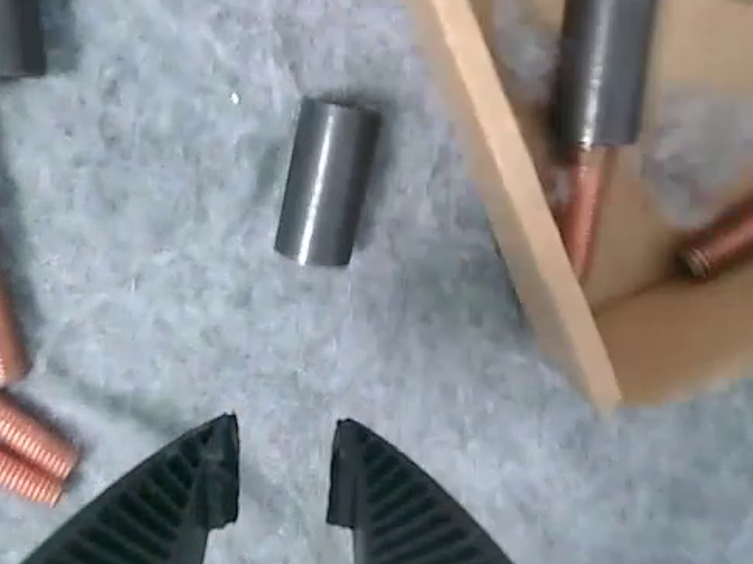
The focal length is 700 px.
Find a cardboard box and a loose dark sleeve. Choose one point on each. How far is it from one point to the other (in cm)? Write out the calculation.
Cardboard box: at (505, 188), depth ≈ 13.0 cm
Loose dark sleeve: at (326, 182), depth ≈ 15.4 cm
Offset in the image plane ≈ 3.2 cm
Depth offset = 15.4 - 13.0 = 2.4 cm
Straight-line distance = sqrt(offset in the image plane^2 + depth offset^2) = sqrt(3.2^2 + 2.4^2) = 4.0 cm
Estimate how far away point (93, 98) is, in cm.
16.1
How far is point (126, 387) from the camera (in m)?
0.181
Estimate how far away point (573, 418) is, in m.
0.186
